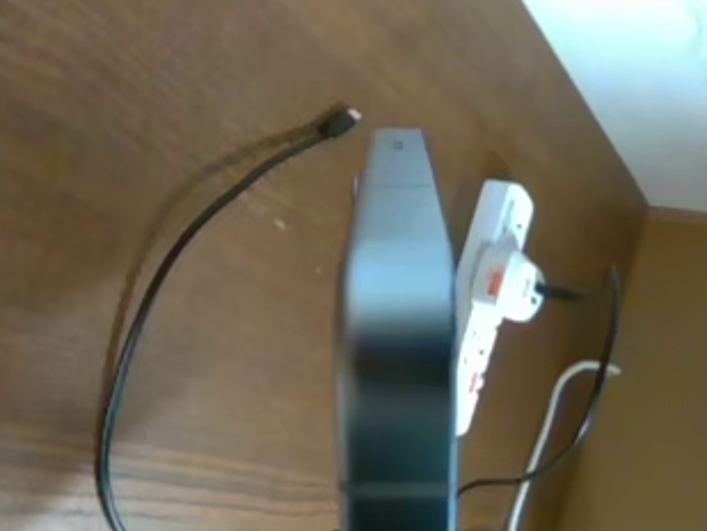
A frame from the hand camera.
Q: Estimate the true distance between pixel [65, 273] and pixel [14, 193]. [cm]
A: 4.0 cm
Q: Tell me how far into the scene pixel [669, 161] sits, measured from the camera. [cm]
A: 79.8 cm
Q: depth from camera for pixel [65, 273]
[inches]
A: 12.9 in
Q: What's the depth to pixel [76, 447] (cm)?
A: 34.4 cm
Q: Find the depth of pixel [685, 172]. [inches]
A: 32.1 in
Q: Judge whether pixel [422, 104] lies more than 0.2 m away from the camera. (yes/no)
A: Yes
